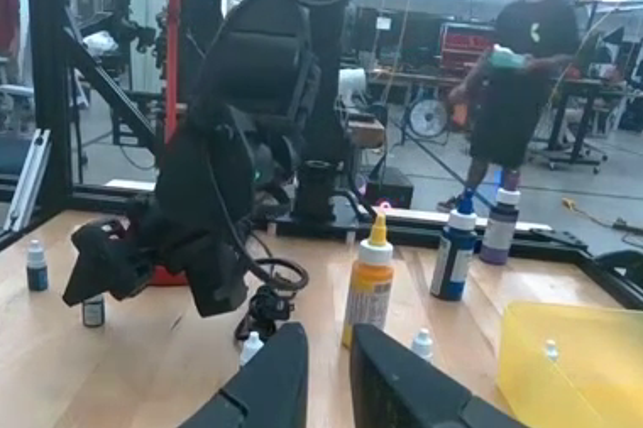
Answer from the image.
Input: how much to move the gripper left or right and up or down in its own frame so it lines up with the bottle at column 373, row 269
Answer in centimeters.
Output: right 6.7 centimeters, down 9.9 centimeters
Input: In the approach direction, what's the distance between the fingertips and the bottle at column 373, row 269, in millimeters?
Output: 327 millimeters
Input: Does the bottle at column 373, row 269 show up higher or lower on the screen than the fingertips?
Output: higher
